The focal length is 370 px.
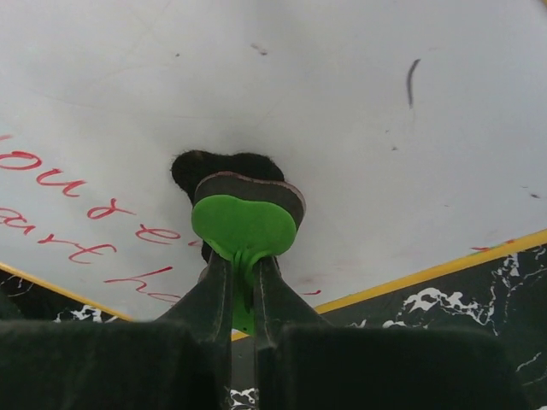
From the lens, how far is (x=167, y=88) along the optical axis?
11.1cm

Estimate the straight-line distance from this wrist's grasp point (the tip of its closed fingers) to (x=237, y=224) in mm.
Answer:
33

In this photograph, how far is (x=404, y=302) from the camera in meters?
0.282

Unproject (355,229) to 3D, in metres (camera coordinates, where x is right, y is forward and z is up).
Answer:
(0.033, 0.151, -0.010)

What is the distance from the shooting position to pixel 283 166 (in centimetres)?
12.7

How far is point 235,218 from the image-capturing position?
0.118 m

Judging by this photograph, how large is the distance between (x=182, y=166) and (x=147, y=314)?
12.6 centimetres

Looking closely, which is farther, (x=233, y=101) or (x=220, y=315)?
(x=233, y=101)

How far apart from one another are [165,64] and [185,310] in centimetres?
7.0

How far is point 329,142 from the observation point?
122 mm

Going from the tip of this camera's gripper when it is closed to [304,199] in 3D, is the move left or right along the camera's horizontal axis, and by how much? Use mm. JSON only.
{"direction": "right", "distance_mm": 28}

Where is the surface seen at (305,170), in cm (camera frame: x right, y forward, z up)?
(1.1, 12.9, 1.2)

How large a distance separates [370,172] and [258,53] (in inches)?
2.22

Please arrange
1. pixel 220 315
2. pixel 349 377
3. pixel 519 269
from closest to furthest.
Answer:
pixel 349 377, pixel 220 315, pixel 519 269

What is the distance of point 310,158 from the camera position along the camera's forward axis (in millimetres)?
126

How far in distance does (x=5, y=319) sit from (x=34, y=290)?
4.0 centimetres

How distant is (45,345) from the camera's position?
3.2 centimetres

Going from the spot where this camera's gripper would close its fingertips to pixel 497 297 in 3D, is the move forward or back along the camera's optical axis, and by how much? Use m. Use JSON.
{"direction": "forward", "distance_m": 0.134}

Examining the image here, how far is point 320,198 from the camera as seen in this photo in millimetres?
139

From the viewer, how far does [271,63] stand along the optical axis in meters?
0.105

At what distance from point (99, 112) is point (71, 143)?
0.063ft

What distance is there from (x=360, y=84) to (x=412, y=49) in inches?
0.62

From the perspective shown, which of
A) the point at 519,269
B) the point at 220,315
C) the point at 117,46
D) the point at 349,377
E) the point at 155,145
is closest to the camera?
the point at 349,377

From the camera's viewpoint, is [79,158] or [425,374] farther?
[79,158]

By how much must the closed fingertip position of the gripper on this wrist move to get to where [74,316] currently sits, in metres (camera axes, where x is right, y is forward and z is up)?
(-0.138, 0.131, -0.068)

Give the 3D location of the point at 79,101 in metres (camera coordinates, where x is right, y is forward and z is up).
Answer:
(-0.062, 0.115, 0.033)

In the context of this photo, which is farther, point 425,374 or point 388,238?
point 388,238
